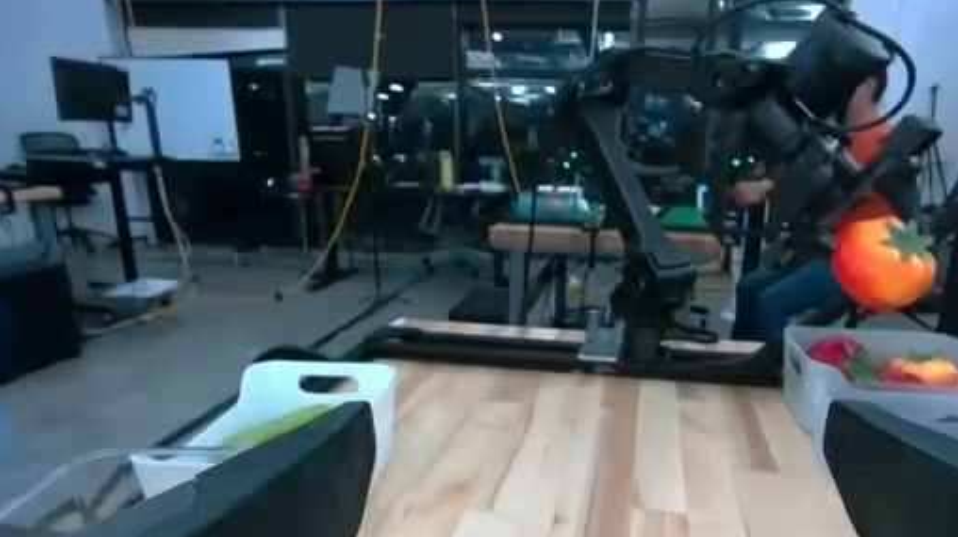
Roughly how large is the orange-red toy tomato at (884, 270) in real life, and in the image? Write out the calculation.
Physical size ~ 7.8 cm
Edge pixels: (874, 219), (893, 310)
Apparent size = sqrt((893 - 874)**2 + (310 - 219)**2) = 93 px
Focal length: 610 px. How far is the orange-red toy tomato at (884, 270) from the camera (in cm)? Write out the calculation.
Depth = focal length * physical size / apparent size = 610 * 7.8 / 93 = 51.2 cm
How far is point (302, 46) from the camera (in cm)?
398.5
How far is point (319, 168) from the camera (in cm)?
405.9
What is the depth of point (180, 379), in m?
2.964
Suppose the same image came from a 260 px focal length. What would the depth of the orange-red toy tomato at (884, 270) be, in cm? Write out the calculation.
Depth = focal length * physical size / apparent size = 260 * 7.8 / 93 = 21.8 cm
